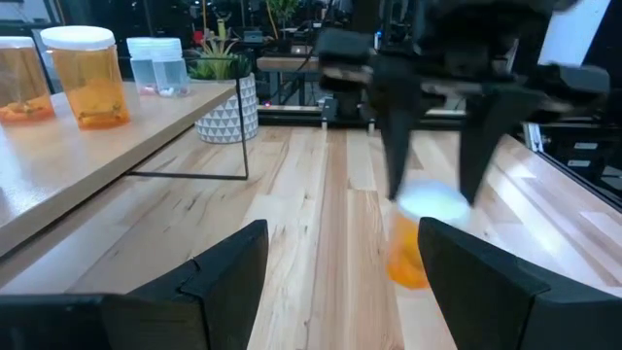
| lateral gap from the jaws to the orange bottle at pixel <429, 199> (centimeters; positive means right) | 6 |
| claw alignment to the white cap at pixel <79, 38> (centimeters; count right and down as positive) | (-19, -7) |
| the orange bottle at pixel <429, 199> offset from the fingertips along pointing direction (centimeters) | 8 |
